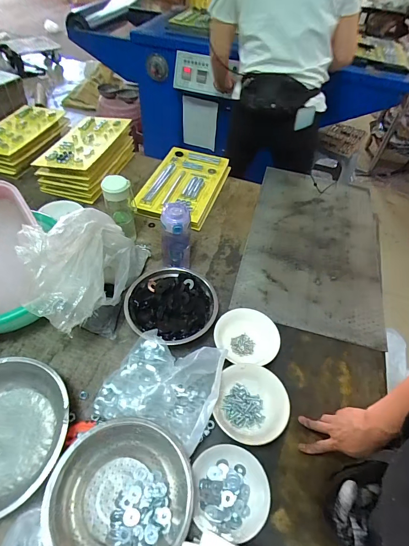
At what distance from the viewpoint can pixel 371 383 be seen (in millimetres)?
708

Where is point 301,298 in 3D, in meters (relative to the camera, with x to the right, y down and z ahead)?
(0.257, 0.068, 0.844)

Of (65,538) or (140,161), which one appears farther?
(140,161)

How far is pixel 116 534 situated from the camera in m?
0.486

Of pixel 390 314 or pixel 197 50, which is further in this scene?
pixel 390 314

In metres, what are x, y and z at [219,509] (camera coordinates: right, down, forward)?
(0.025, 0.391, 0.527)

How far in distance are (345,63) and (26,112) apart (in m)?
1.297

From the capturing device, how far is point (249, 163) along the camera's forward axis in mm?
1385

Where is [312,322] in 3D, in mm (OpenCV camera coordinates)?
(273, 126, 803)

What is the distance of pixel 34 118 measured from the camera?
1.222 metres

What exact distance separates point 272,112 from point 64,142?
0.721 meters

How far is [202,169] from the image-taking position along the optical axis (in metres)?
1.156

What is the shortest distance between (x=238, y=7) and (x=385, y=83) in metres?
0.810

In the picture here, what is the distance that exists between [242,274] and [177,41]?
1432 millimetres

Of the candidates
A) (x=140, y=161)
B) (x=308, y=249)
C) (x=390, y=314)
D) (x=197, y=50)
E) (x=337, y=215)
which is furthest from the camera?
(x=390, y=314)

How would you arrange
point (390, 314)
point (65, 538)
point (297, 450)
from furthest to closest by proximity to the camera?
point (390, 314) → point (297, 450) → point (65, 538)

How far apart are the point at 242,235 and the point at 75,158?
58.6 cm

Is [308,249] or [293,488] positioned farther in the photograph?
[308,249]

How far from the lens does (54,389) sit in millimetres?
622

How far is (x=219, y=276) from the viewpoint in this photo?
0.881 meters

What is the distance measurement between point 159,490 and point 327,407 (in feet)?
1.233

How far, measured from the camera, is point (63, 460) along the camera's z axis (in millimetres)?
478

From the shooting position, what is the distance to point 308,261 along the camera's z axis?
93.5 cm
